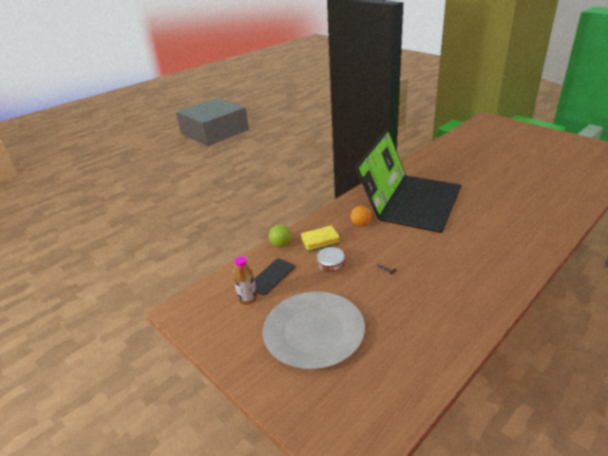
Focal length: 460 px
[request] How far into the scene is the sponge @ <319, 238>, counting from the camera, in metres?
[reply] 1.45 m
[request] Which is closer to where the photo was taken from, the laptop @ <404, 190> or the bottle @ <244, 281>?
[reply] the bottle
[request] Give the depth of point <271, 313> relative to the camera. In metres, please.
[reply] 1.22 m
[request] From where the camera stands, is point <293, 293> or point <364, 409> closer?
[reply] point <364, 409>
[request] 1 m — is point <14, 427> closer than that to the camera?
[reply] no
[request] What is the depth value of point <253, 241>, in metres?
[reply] 2.66 m
